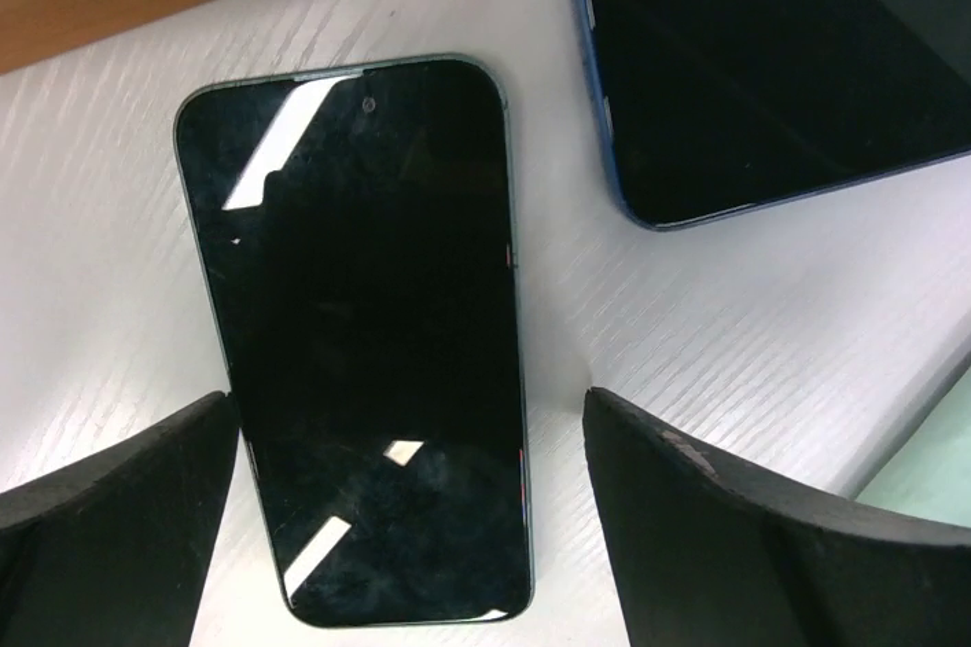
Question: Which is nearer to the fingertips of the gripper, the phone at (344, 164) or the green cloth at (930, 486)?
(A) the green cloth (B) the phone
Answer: B

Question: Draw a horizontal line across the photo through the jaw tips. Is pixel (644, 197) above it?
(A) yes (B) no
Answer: A

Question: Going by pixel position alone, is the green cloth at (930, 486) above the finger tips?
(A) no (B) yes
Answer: A

